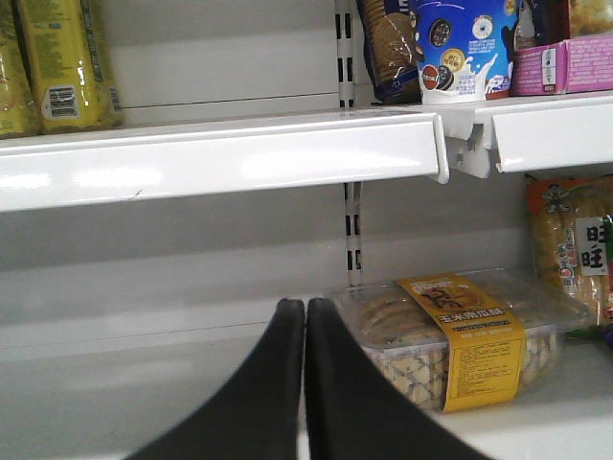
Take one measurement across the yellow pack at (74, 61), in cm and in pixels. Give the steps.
True size ~ 6.2 cm
Endpoints: (31, 69), (99, 57)
Apparent size = sqrt((99 - 31)**2 + (69 - 57)**2) = 69 px
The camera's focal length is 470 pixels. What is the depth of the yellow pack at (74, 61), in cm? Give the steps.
Distance from the camera = focal length * true size / apparent size = 470 * 6.2 / 69 = 42.2 cm
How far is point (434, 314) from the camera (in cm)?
46.4
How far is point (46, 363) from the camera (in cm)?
62.6
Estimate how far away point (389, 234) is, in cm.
62.6
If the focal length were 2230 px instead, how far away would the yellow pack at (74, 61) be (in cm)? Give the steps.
Distance from the camera = focal length * true size / apparent size = 2230 * 6.2 / 69 = 200.4 cm
